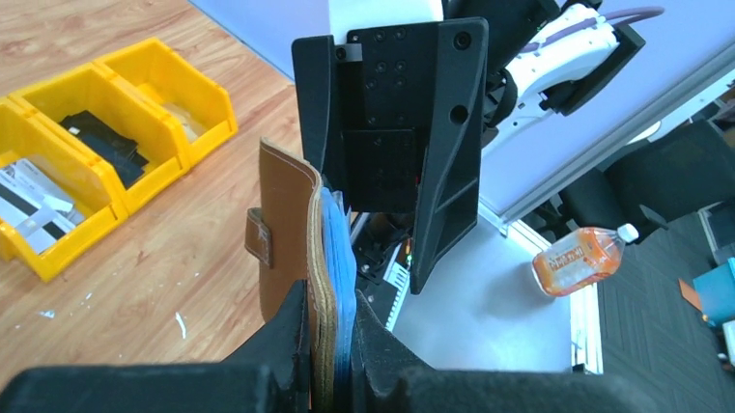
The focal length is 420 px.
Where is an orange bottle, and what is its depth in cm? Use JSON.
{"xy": [579, 261], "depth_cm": 80.4}
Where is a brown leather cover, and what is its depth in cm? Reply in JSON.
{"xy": [284, 224], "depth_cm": 17.7}
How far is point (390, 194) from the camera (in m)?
0.240
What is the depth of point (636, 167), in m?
2.336
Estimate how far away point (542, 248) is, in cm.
95.8
